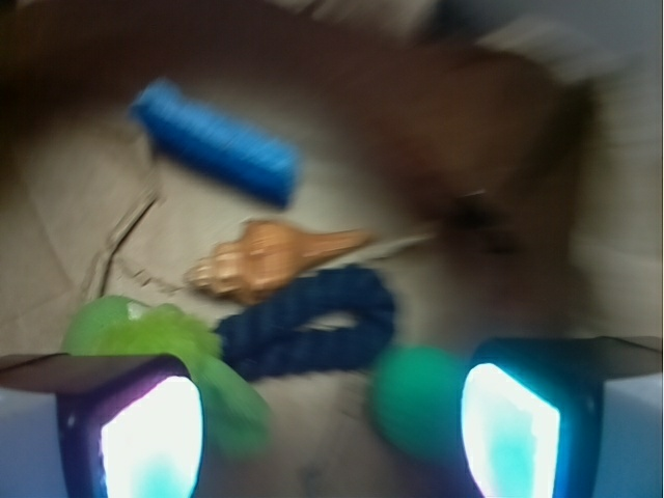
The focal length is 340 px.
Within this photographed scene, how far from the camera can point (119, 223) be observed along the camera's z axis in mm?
150

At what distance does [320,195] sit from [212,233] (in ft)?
0.19

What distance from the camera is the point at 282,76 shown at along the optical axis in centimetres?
17.1

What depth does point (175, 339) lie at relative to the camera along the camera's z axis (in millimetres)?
102

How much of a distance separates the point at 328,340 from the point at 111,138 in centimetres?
13.8

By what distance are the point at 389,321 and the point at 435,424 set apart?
0.04 metres

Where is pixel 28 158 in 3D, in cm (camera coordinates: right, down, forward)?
(-13.2, -4.4, 14.6)

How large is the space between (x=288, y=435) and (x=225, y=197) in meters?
0.11

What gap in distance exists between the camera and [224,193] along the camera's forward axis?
0.17 metres

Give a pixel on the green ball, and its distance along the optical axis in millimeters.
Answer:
[415,399], 123 millimeters

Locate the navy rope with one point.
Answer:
(305, 322)

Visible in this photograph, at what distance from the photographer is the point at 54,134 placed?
0.15m

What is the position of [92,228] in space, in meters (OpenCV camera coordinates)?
(-0.098, -0.011, 0.146)

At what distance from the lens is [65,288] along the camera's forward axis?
137 mm

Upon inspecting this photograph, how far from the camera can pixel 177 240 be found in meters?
0.15

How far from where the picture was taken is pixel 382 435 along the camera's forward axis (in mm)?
147
